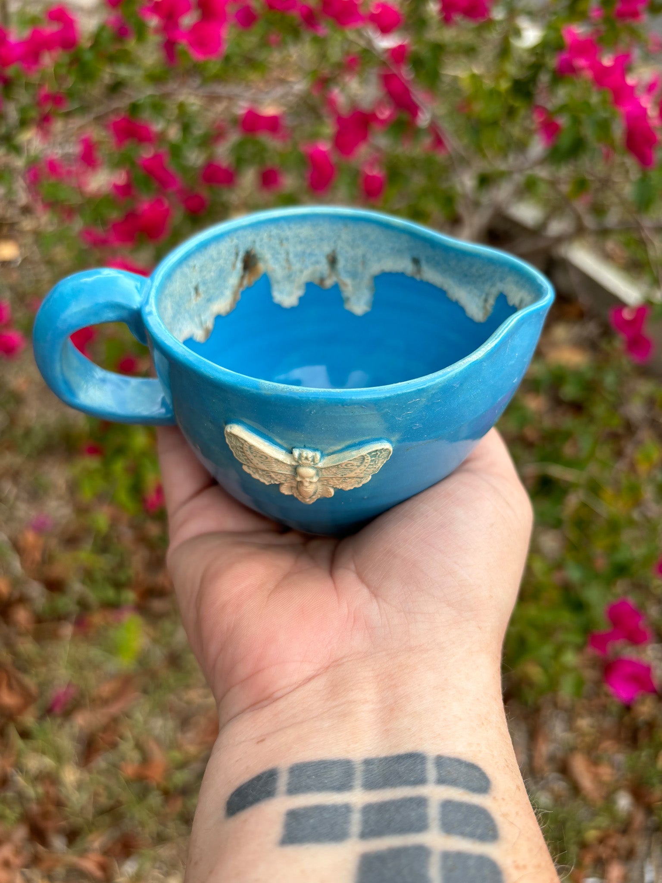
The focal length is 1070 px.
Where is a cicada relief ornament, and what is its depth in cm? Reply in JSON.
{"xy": [304, 464], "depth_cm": 28.8}
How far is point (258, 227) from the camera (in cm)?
36.6
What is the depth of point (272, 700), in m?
0.298
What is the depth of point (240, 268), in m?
0.369
